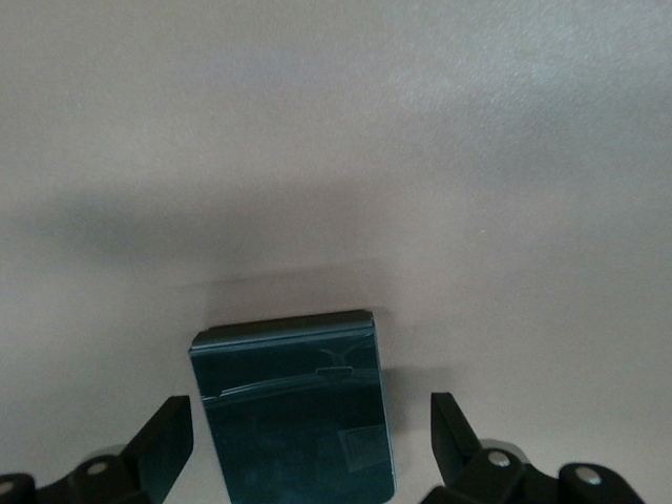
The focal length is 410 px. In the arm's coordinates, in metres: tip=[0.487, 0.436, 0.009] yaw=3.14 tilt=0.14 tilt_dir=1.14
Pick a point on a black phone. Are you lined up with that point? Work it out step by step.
Black phone: pixel (294, 410)
Spot straight below the gripper: (311, 401)
Offset right in the image ≈ -0.005 m
Offset up in the image ≈ 0.004 m
Image right, in the arm's axes = (cos(yaw), sin(yaw)) = (cos(3.14), sin(3.14)) = (-1.000, 0.002)
Image up, in the arm's axes = (-sin(yaw), cos(yaw)) = (-0.002, -1.000)
Move = offset right * image right + offset up * image up = -0.005 * (-1.000, 0.002) + 0.004 * (-0.002, -1.000) = (0.005, -0.004) m
New position = tip + move = (0.487, 0.436) + (0.005, -0.004) = (0.492, 0.432) m
Length of the move = sqrt(0.005^2 + (-0.004)^2) = 0.006 m
Lined up (within 0.02 m)? 0.006 < 0.02, so yes
